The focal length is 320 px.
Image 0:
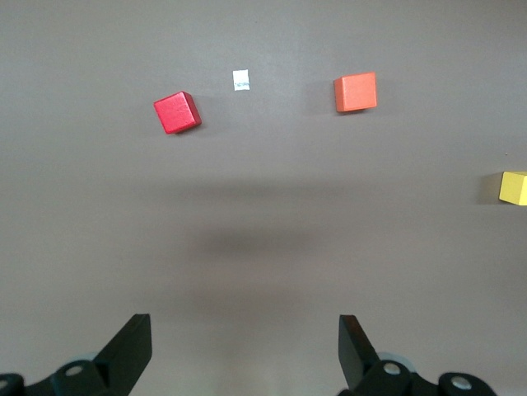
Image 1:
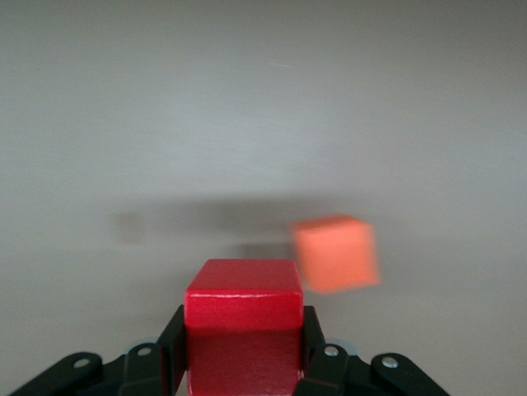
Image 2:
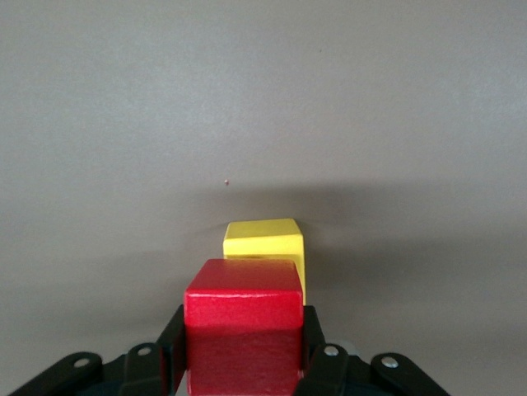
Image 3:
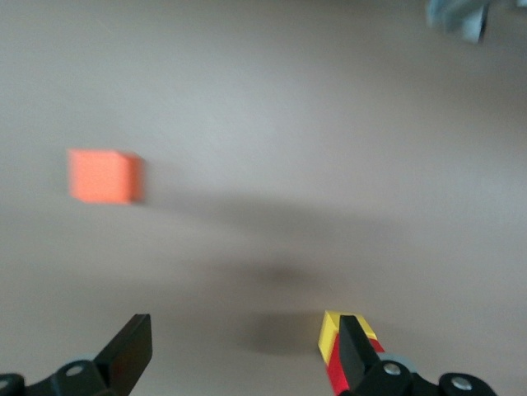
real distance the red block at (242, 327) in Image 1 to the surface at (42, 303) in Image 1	247 mm
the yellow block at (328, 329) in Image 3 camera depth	388 mm
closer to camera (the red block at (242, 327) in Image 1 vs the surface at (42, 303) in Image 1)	the red block at (242, 327) in Image 1
